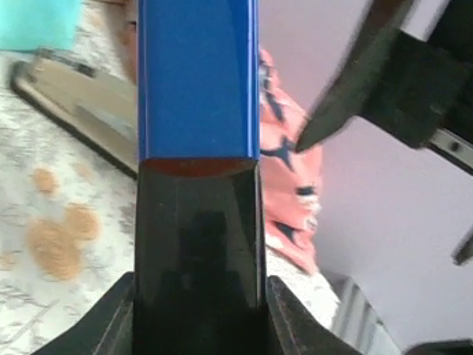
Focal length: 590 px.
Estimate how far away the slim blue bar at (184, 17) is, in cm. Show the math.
True size ≈ 2.5 cm
Edge pixels: (139, 17), (255, 17)
Size in the image = 255 − 139 = 116 px
Distance = focal length × true size / size in the image = 590 × 2.5 / 116 = 12.7 cm
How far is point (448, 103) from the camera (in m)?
0.293
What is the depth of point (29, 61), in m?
0.458
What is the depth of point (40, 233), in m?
0.389
